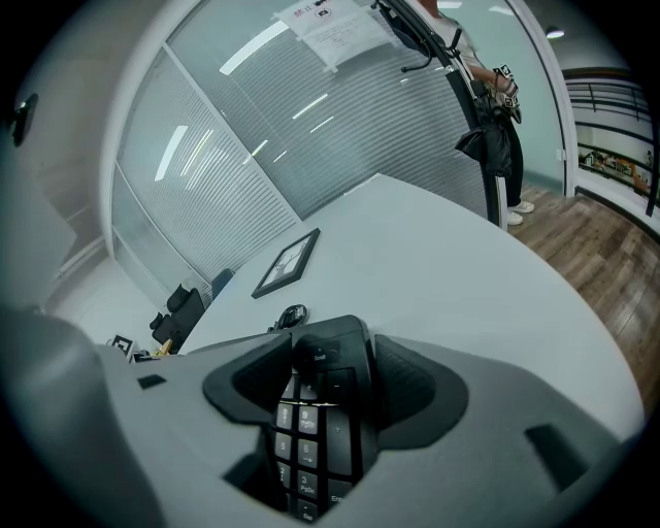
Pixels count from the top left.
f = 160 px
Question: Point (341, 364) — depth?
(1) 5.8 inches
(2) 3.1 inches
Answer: (2)

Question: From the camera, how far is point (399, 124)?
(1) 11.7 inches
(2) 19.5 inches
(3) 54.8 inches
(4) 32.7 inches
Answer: (2)

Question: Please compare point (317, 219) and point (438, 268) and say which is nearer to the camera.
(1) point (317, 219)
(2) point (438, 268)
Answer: (2)

